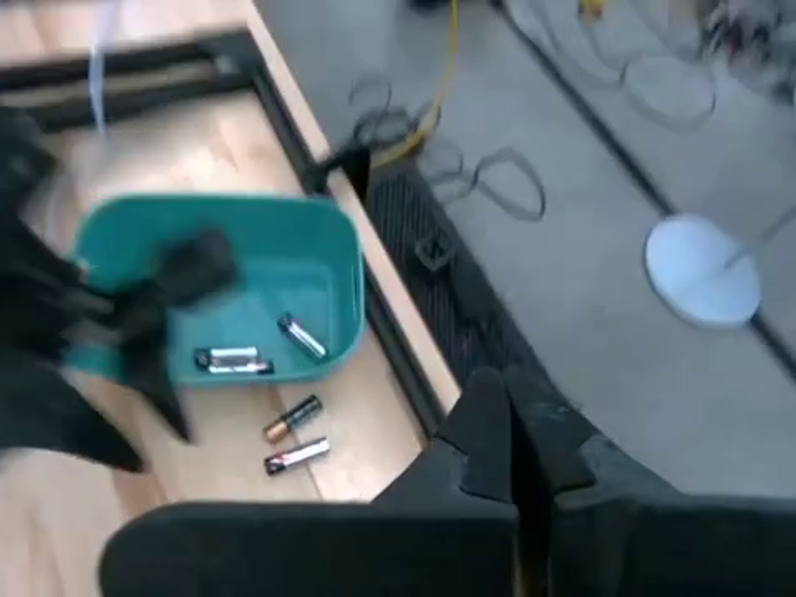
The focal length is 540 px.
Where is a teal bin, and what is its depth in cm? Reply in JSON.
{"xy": [294, 239], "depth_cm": 47.7}
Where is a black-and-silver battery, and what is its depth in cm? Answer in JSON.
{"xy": [294, 456], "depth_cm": 41.1}
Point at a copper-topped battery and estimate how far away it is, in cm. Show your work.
Position in the image: (309, 407)
Edges: (267, 437), (318, 400)
Span in the image = sqrt((318 - 267)**2 + (437 - 400)**2) = 63 px
Real span ~ 4.8 cm
Depth = focal length * real span / span in the image = 540 * 4.8 / 63 = 41.1 cm
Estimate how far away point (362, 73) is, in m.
1.859
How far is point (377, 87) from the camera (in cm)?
184.3
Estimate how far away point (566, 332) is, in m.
1.544
